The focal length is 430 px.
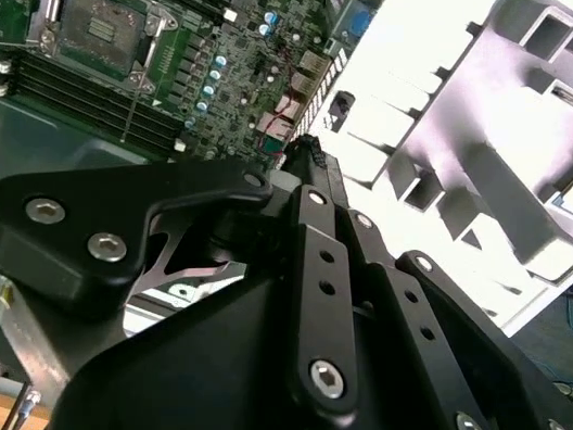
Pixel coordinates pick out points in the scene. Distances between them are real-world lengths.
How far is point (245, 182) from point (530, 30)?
27.9 centimetres

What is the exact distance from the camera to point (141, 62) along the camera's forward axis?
331 mm

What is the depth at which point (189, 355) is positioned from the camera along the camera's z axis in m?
0.068

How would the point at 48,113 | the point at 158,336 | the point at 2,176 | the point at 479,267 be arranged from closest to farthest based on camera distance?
the point at 158,336, the point at 2,176, the point at 48,113, the point at 479,267

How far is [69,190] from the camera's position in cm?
8.2

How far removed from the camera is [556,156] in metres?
0.384

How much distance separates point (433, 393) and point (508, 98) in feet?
1.147

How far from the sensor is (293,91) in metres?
0.327

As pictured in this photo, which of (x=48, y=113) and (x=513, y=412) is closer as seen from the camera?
(x=513, y=412)

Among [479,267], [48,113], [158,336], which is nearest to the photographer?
[158,336]

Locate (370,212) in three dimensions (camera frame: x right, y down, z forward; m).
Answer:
(0.084, -0.003, 0.431)

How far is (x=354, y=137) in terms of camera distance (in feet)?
1.267

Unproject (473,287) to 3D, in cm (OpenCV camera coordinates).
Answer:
(20.8, 8.0, 48.3)

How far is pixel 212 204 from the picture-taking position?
4.07 inches

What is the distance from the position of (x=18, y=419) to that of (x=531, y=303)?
61.9 centimetres

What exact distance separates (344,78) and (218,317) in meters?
0.141

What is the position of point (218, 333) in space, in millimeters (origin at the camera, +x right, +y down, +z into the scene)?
(-12, 20, 74)

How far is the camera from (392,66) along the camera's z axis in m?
0.349

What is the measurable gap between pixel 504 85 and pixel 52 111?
37.8cm

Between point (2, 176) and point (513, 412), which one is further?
point (2, 176)

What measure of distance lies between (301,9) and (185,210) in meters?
0.261

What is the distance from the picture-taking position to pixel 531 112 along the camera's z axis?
36.1cm

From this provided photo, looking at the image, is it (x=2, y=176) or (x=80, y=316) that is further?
(x=2, y=176)
